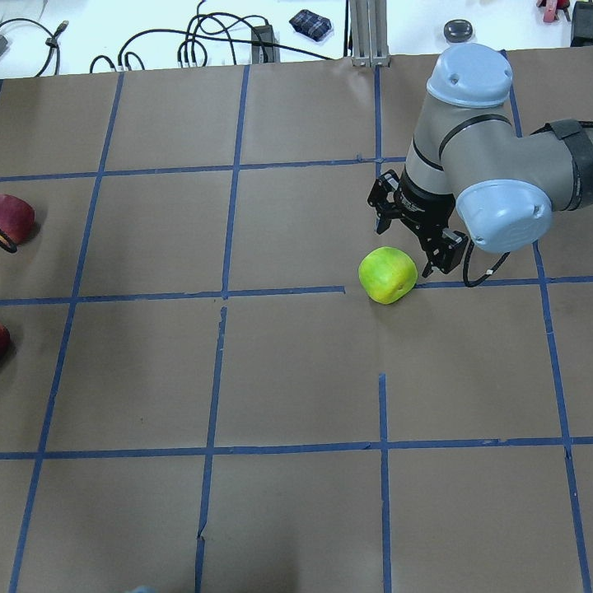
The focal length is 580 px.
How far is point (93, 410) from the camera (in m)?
0.829
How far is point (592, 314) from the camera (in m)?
0.848
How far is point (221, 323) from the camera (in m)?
0.872
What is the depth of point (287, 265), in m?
0.908
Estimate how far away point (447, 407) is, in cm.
80.2
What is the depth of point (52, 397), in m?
0.840
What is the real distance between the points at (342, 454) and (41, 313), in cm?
52.6
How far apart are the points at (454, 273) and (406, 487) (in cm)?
32.4
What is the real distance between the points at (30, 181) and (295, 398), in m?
0.622
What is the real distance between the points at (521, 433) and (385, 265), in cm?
29.7
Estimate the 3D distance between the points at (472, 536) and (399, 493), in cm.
10.5
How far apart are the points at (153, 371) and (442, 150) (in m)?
0.548
